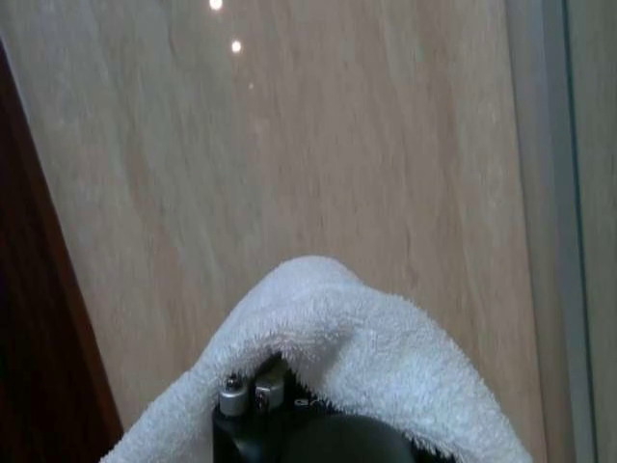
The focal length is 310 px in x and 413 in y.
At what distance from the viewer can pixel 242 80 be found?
290mm

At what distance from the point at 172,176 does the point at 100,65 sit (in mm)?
95

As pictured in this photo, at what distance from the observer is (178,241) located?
11.91 inches

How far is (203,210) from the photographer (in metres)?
0.301

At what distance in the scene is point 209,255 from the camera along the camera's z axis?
0.306 m

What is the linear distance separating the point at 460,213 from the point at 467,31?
129mm

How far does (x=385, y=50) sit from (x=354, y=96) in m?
0.043

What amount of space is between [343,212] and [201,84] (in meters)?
0.161

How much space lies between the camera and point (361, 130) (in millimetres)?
301

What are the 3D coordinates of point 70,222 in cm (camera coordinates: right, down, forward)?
(-22.8, -0.8, 29.2)

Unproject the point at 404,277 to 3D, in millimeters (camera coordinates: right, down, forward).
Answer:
(94, 33, 321)

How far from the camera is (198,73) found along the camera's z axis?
0.943ft

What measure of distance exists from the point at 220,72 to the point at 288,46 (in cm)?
6.6

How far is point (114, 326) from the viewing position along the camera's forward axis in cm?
30.6

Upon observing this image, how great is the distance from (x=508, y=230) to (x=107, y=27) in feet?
1.335

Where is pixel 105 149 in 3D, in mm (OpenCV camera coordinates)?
(-193, -59, 289)

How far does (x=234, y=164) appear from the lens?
0.298 meters

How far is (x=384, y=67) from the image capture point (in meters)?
0.295
